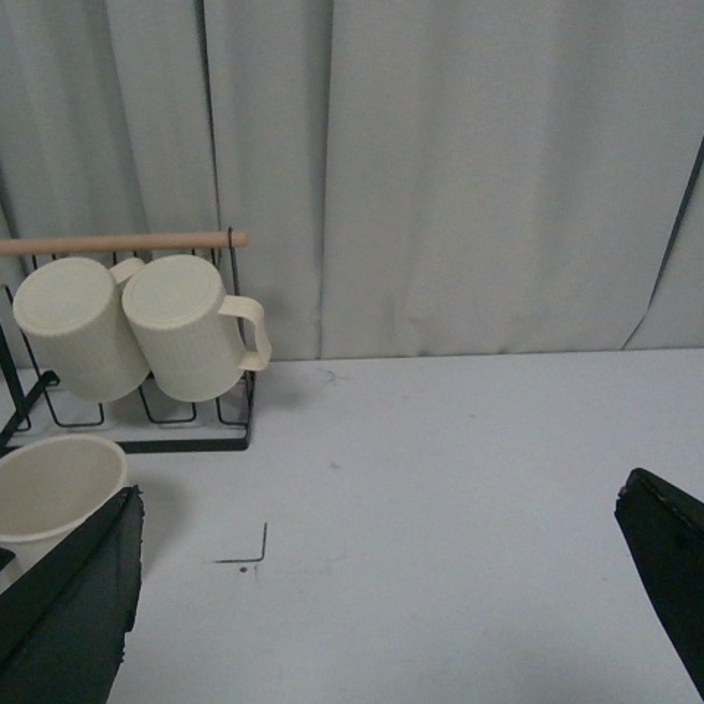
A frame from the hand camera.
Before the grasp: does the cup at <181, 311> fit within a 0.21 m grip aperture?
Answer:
yes
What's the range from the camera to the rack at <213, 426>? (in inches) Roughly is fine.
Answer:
21 in
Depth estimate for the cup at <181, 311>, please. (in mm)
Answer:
414 mm
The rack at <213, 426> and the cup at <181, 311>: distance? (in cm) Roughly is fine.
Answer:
15 cm
